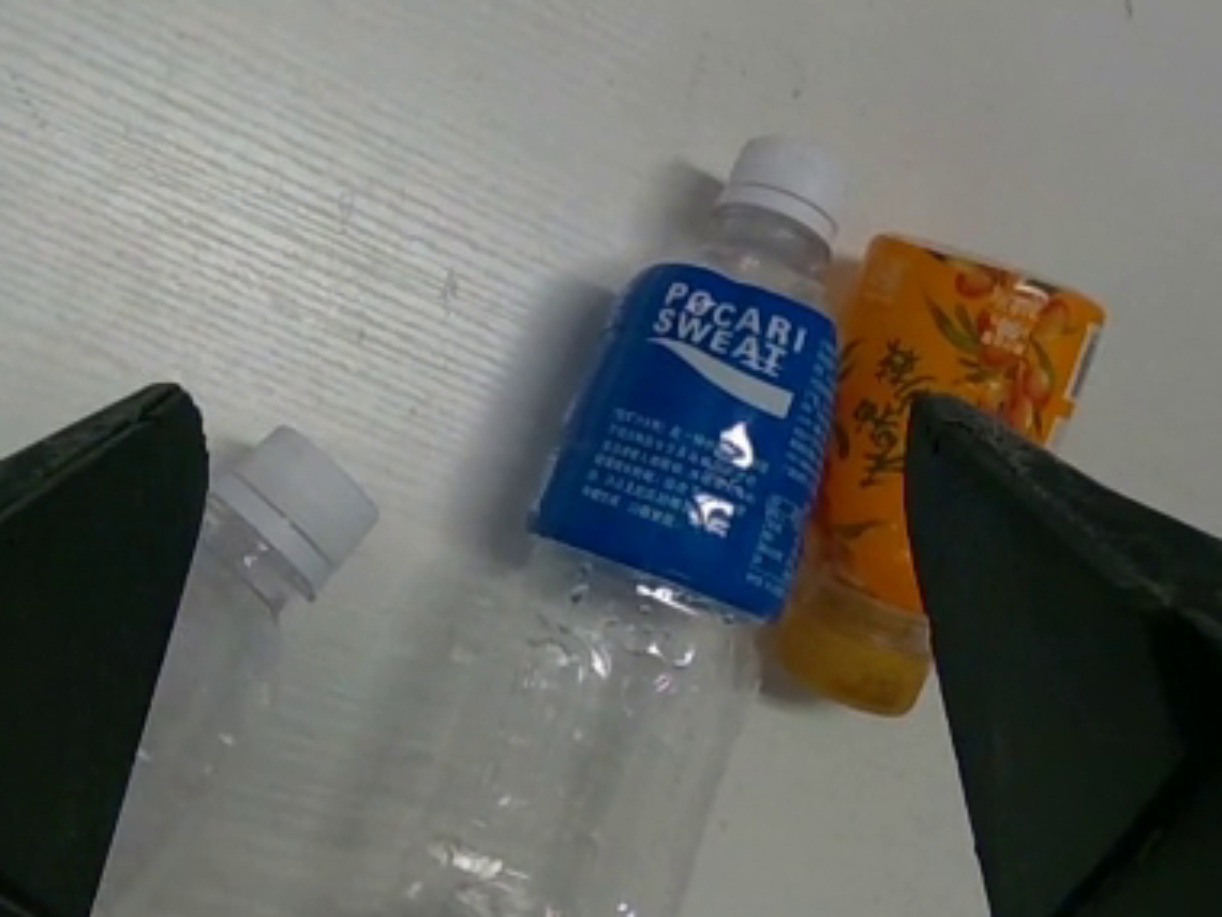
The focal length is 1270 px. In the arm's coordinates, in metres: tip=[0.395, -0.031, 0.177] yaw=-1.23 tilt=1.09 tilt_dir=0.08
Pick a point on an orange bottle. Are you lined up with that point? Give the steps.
Orange bottle: pixel (950, 323)
Where the gripper would land, going straight down: (286, 438)
Offset right in the picture ≈ 0.149 m
Offset up in the picture ≈ 0.029 m
Picture right, in the arm's axes = (cos(yaw), sin(yaw)) = (cos(-1.23), sin(-1.23)) = (0.334, -0.942)
Picture up, in the arm's axes = (-sin(yaw), cos(yaw)) = (0.942, 0.334)
Move = offset right × picture right + offset up × picture up = 0.149 × (0.334, -0.942) + 0.029 × (0.942, 0.334) = (0.077, -0.131) m
Goal = tip + move = (0.395, -0.031) + (0.077, -0.131) = (0.472, -0.162) m
Length of the move = √(0.077² + (-0.131)²) = 0.152 m
Lined up (within 0.02 m)? 0.152 ≥ 0.02, so no
